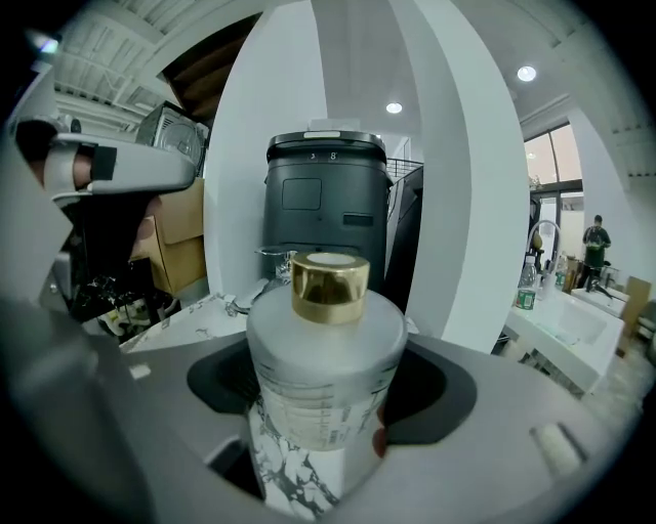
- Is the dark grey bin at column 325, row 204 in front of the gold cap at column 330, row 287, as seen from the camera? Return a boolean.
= false
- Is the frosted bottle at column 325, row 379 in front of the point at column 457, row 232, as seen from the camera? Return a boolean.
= true
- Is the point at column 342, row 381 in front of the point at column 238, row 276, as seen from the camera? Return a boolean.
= true
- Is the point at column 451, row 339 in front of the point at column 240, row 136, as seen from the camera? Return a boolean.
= true
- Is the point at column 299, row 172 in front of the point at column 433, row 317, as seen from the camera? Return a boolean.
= false
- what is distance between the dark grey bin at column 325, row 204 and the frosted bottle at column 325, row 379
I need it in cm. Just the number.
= 56.6
